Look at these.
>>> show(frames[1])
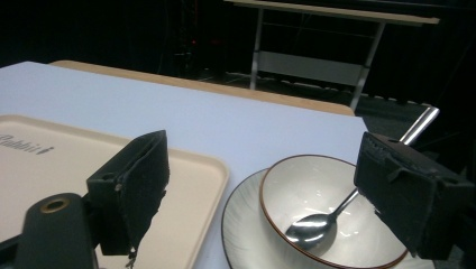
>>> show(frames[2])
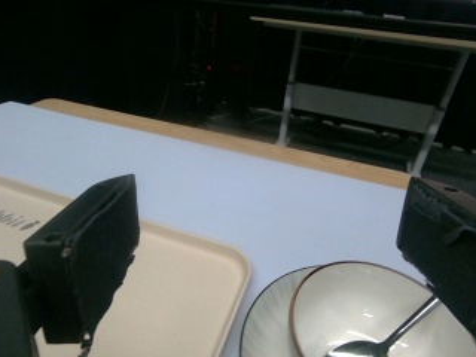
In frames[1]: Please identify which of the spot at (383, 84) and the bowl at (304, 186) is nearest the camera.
bowl at (304, 186)
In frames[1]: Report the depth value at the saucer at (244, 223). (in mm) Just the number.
230
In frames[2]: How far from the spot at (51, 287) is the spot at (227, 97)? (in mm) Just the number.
2321
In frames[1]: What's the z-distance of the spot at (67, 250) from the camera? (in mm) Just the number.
47
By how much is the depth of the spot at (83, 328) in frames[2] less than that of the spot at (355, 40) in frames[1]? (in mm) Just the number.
1800
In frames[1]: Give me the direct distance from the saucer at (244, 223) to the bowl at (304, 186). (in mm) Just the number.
69
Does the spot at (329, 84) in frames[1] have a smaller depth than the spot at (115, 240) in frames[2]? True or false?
false
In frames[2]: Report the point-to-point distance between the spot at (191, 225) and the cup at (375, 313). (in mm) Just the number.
217
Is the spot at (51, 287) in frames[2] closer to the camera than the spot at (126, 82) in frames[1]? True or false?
true
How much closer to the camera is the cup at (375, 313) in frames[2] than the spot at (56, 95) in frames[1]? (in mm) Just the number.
222
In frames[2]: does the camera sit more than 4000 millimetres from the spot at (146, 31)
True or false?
false
